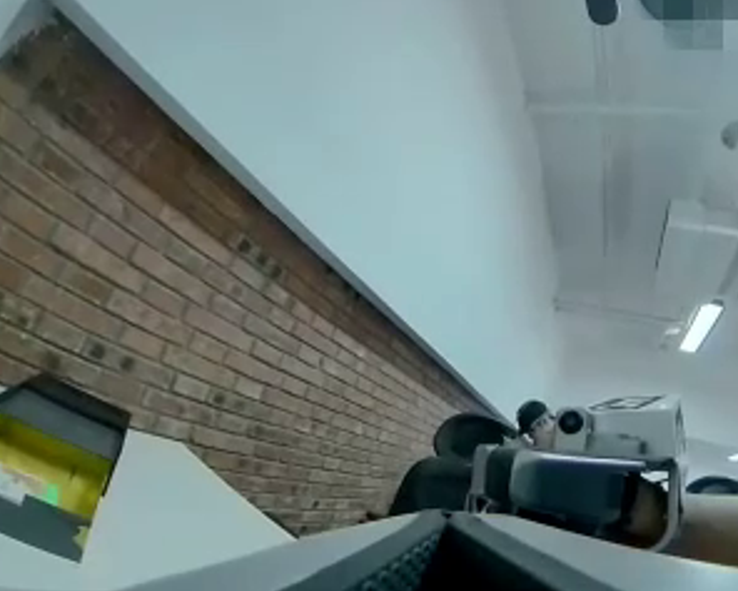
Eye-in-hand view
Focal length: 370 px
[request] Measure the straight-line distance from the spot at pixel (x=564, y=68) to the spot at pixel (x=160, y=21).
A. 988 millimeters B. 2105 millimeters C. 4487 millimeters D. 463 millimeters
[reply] B.
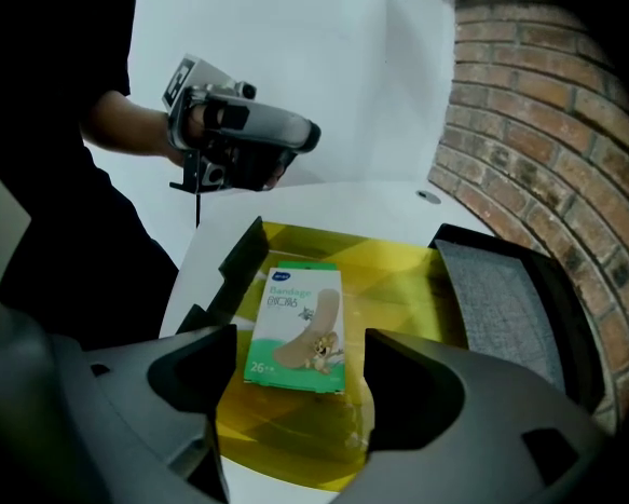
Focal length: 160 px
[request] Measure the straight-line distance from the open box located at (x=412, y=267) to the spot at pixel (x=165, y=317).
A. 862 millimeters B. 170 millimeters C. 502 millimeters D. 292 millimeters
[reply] D.
